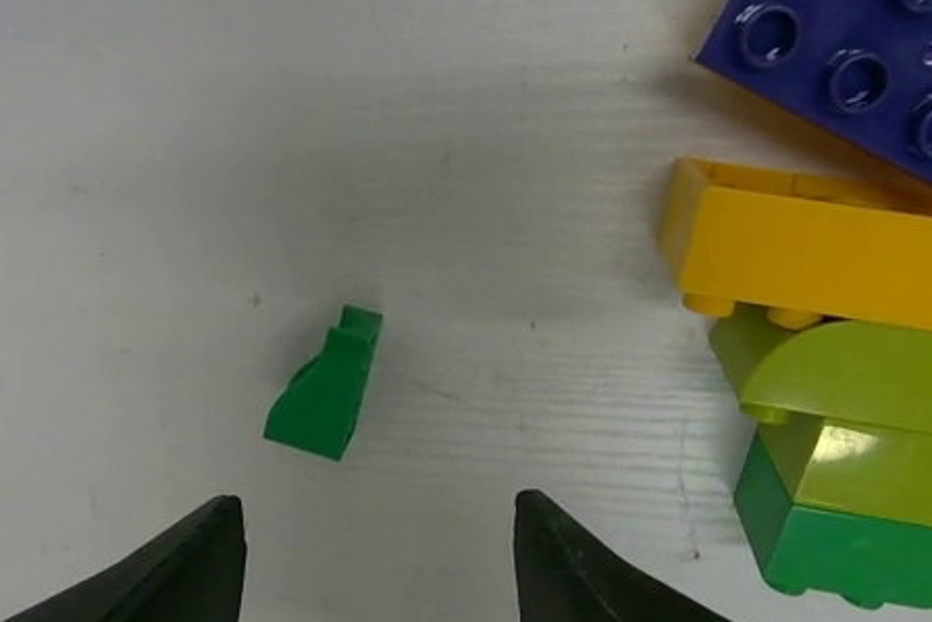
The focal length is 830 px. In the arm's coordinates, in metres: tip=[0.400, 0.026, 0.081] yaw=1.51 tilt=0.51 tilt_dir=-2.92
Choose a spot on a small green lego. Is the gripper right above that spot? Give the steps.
Small green lego: pixel (313, 417)
Going straight down, the gripper lands at: (420, 403)
Gap right in the image ≈ -0.021 m
Gap up in the image ≈ 0.003 m
Image right, in the arm's axes = (cos(yaw), sin(yaw)) = (cos(1.51), sin(1.51)) = (0.061, 0.998)
Image up, in the arm's axes = (-sin(yaw), cos(yaw)) = (-0.998, 0.061)
Move = gap right · image right + gap up · image up = -0.021 · (0.061, 0.998) + 0.003 · (-0.998, 0.061) = (-0.004, -0.021) m
Goal = tip + move = (0.400, 0.026) + (-0.004, -0.021) = (0.396, 0.005) m
Distance to move = √((-0.004)² + (-0.021)²) = 0.021 m
Lined up (within 0.02 m)? 0.021 ≥ 0.02, so no
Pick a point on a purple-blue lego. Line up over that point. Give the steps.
Purple-blue lego: pixel (876, 21)
Going straight down, the gripper lands at: (420, 403)
Gap right in the image ≈ 0.076 m
Gap up in the image ≈ 0.080 m
Image right, in the arm's axes = (cos(yaw), sin(yaw)) = (cos(1.51), sin(1.51)) = (0.061, 0.998)
Image up, in the arm's axes = (-sin(yaw), cos(yaw)) = (-0.998, 0.061)
Move = gap right · image right + gap up · image up = 0.076 · (0.061, 0.998) + 0.080 · (-0.998, 0.061) = (-0.075, 0.081) m
Goal = tip + move = (0.400, 0.026) + (-0.075, 0.081) = (0.325, 0.107) m
Distance to move = √((-0.075)² + 0.081²) = 0.110 m
Already lined up (within 0.02 m)? 0.110 ≥ 0.02, so no
